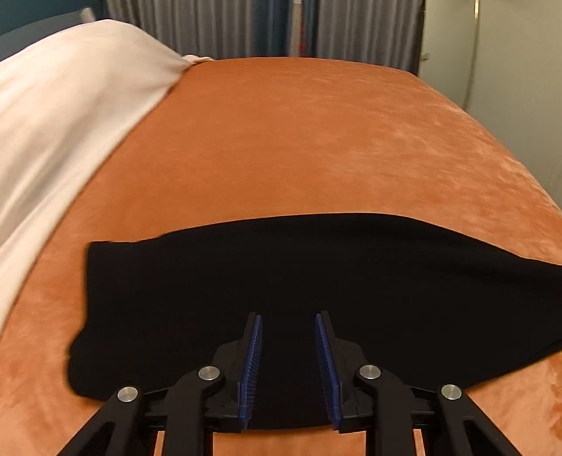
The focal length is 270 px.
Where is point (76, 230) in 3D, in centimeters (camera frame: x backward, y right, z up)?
(-34.7, -33.1, 0.6)

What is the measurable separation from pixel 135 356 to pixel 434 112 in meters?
0.99

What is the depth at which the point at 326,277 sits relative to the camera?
276 mm

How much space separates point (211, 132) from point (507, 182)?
696 millimetres

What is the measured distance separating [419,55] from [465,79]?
0.53 meters

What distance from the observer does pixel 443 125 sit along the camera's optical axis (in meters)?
0.67

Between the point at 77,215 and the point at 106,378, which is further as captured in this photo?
the point at 77,215

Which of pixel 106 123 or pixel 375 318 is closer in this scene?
pixel 375 318

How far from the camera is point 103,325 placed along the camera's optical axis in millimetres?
225

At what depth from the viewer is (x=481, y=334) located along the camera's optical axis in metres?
0.22

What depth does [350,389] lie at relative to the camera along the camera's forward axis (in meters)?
0.07

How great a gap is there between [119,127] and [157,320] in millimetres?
581

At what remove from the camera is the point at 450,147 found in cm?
55.6

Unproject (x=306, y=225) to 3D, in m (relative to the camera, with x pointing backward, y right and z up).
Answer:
(-0.300, 0.028, 0.003)

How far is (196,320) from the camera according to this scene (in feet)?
0.78

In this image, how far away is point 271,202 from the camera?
384 millimetres

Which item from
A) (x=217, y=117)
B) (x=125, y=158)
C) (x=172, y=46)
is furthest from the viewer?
(x=172, y=46)

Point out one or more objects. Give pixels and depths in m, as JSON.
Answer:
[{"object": "black pants", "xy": [330, 267], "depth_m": 0.286}, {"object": "orange bed cover", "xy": [308, 136], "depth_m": 0.539}]
